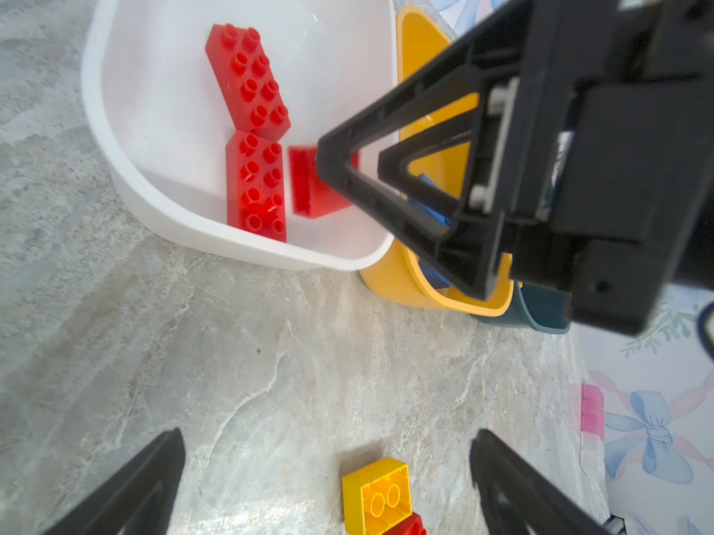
If someone blew on the white container @ (162, 127) from the side facing away from the middle of the photo, which way would it drift in the image, right or left? Answer in JSON.
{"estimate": "right"}
Which border of the image, left or right, is nearer to the white container @ (162, 127)? Answer in JSON.
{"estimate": "left"}
